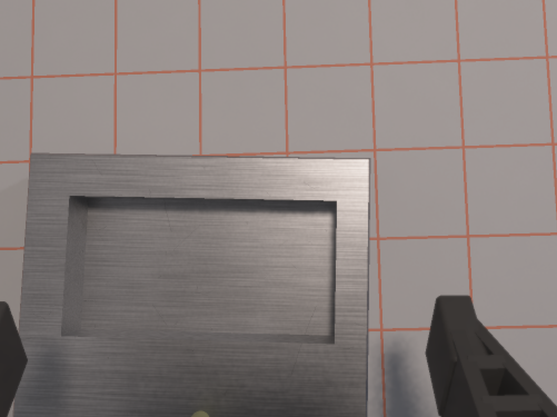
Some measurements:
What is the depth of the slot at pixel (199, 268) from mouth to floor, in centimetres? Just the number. 1.3
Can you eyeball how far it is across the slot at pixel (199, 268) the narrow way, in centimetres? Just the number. 3.6
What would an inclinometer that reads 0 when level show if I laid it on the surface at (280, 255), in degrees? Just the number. 0
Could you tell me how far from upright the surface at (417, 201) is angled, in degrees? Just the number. 90
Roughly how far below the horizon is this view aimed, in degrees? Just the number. 84
